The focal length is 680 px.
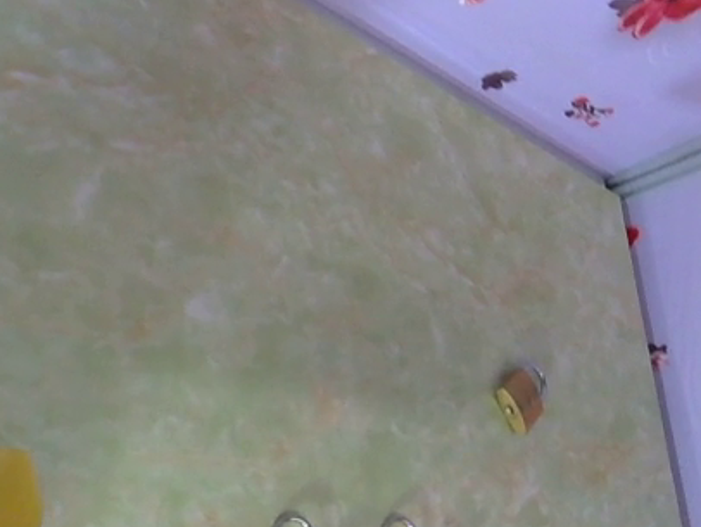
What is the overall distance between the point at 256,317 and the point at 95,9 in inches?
9.37

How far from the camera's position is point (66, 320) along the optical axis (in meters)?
0.386

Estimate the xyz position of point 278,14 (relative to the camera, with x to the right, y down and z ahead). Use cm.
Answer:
(-6.2, -21.7, 58.3)

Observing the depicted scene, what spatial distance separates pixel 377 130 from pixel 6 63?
319 millimetres

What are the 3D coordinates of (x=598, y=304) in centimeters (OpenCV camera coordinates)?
(29.4, 4.9, 80.0)

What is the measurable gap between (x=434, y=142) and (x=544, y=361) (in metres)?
0.249

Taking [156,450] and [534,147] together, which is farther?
[534,147]

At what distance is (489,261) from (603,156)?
347mm

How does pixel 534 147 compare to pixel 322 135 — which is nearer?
pixel 322 135

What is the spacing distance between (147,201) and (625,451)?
58.1 centimetres

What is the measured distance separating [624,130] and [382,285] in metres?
0.479

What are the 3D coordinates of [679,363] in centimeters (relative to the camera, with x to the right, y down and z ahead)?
(42.2, 12.8, 86.3)

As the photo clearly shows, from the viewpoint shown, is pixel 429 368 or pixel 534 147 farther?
pixel 534 147

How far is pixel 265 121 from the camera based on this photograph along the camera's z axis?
533 mm

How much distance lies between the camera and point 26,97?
0.409 m

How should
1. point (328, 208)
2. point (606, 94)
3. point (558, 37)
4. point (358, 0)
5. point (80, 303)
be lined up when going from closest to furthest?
1. point (80, 303)
2. point (328, 208)
3. point (358, 0)
4. point (558, 37)
5. point (606, 94)

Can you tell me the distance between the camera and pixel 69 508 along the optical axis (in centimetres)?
35.9

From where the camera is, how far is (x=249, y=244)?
1.598ft

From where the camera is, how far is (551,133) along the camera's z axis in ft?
2.815

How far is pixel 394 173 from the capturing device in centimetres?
62.1

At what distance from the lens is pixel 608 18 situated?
2.214ft

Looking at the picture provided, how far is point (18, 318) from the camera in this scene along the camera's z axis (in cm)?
37.0

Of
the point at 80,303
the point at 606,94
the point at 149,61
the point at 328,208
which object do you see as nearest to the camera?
the point at 80,303
